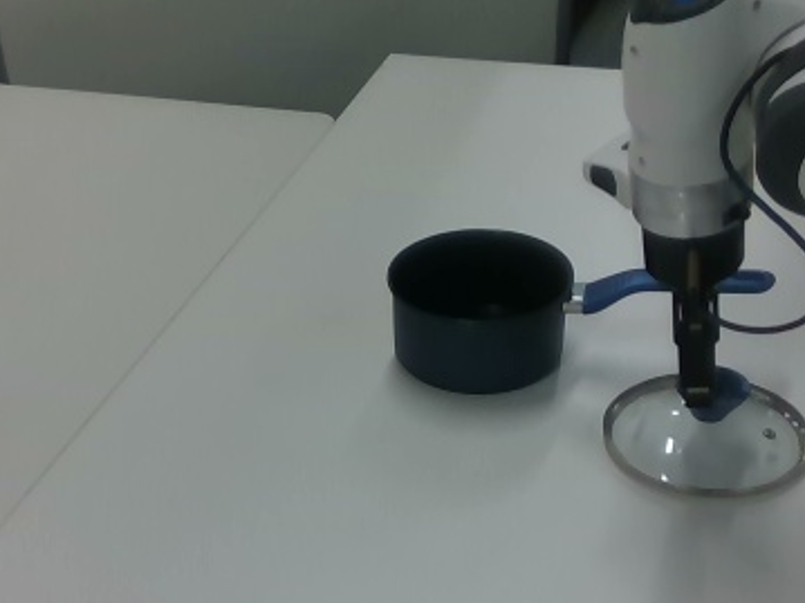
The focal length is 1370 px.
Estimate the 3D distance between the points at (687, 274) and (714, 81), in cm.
16.8
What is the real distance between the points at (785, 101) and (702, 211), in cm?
12.9
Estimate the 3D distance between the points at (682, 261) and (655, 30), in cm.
19.2
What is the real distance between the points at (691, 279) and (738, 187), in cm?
8.3
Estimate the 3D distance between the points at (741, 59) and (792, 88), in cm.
5.7
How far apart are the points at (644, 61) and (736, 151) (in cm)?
10.2
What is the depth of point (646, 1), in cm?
91.0
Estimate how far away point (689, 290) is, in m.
1.037
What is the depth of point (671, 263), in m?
1.027
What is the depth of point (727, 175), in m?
0.961
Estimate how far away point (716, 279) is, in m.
1.031
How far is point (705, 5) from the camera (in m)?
0.881
